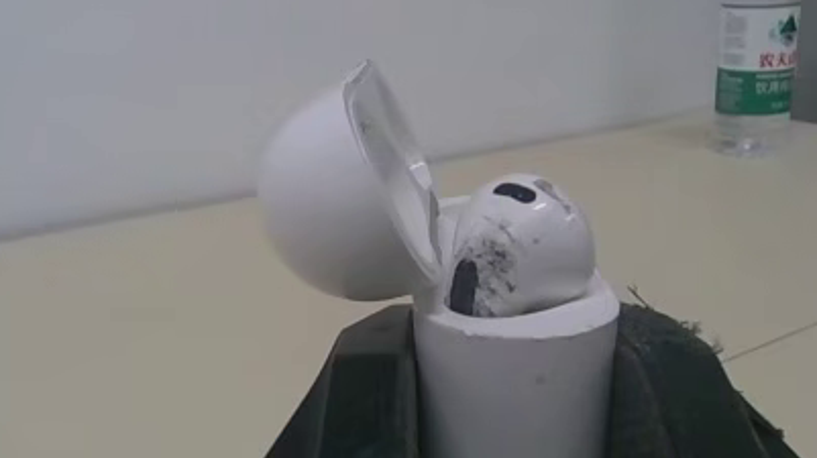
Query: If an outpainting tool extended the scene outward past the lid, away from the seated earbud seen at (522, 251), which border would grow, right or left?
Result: left
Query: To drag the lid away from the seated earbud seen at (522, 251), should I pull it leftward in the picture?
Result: yes
